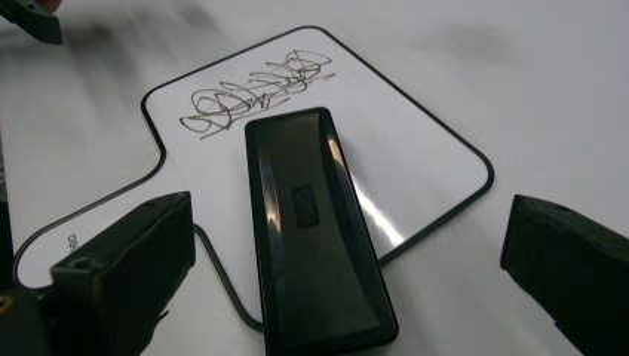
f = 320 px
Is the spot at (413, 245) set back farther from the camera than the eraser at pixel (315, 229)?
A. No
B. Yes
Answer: B. Yes
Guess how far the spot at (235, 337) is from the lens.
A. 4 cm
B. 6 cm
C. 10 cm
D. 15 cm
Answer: D. 15 cm
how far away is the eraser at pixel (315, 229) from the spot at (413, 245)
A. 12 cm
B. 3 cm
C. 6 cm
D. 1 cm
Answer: C. 6 cm
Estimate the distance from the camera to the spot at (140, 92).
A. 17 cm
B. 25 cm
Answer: B. 25 cm
